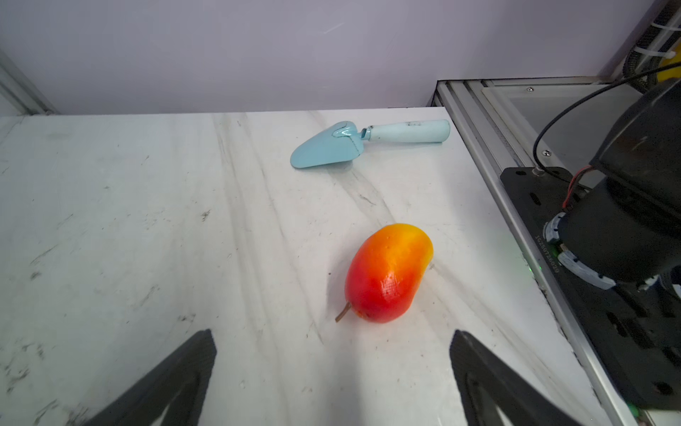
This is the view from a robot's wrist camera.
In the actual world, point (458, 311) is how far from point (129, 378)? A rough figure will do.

In the real scene, point (458, 311) and point (129, 378) are separated by 9 inches, point to point.

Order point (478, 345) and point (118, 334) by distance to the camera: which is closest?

Comparing point (478, 345) and point (118, 334), the smaller distance from the camera belongs to point (478, 345).

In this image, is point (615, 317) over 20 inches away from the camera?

nope

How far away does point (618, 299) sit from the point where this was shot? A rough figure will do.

Point (618, 299) sits 7 inches from the camera.

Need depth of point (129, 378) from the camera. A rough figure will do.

The camera sees point (129, 378) at a depth of 6 inches.

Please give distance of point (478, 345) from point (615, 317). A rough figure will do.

From point (478, 345) to point (615, 317) it is 7 inches.

